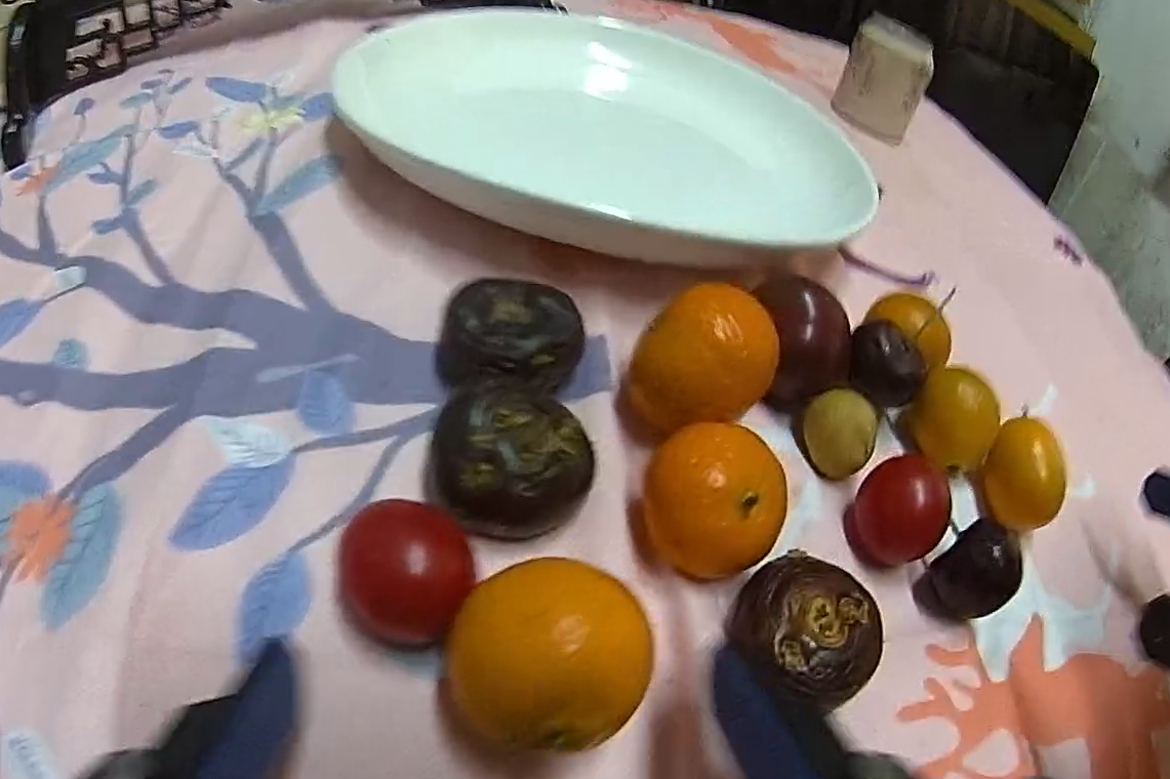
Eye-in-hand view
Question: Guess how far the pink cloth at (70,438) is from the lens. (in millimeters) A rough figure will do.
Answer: 157 mm.

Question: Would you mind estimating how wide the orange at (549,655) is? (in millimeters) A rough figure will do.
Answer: 38 mm.

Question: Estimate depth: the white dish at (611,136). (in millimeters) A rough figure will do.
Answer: 272 mm.

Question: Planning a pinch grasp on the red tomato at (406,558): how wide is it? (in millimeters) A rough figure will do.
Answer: 29 mm.

